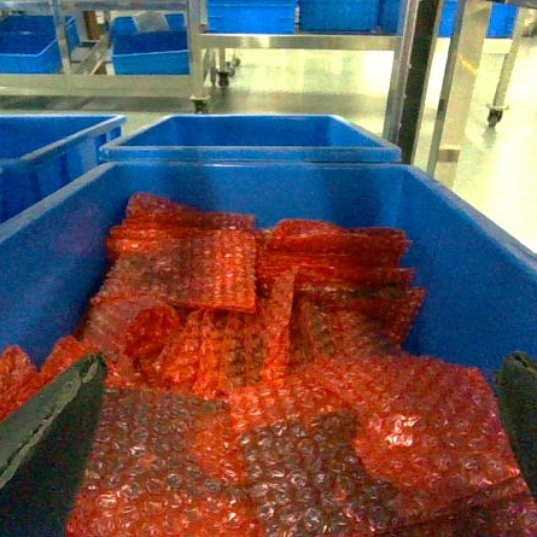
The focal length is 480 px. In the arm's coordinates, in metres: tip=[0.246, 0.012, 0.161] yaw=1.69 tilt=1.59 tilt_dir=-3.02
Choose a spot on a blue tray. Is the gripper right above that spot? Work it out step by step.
Blue tray: pixel (468, 260)
Going straight down, the gripper lands: below the picture
Gap right in the picture ≈ 0.152 m
Gap up in the picture ≈ 0.245 m
Picture right, in the arm's axes = (cos(yaw), sin(yaw)) = (cos(1.69), sin(1.69)) = (-0.119, 0.993)
Picture up, in the arm's axes = (-sin(yaw), cos(yaw)) = (-0.993, -0.119)
Move = gap right × picture right + gap up × picture up = 0.152 × (-0.119, 0.993) + 0.245 × (-0.993, -0.119) = (-0.261, 0.122) m
Goal = tip + move = (0.246, 0.012) + (-0.261, 0.122) = (-0.015, 0.134) m
Distance to move = √((-0.261)² + 0.122²) = 0.288 m
Lined up (within 0.02 m)? 0.288 ≥ 0.02, so no
